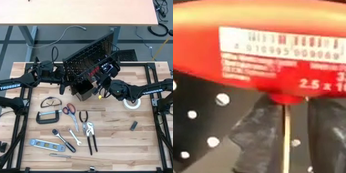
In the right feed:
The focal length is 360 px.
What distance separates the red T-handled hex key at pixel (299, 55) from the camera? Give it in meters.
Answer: 0.091 meters
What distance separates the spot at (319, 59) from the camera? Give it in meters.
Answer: 0.091 meters
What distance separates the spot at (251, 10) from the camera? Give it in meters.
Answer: 0.089 meters
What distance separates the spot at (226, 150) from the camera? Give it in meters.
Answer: 0.070 meters
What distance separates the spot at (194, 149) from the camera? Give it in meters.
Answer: 0.192 meters
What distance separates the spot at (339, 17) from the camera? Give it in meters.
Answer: 0.086 meters
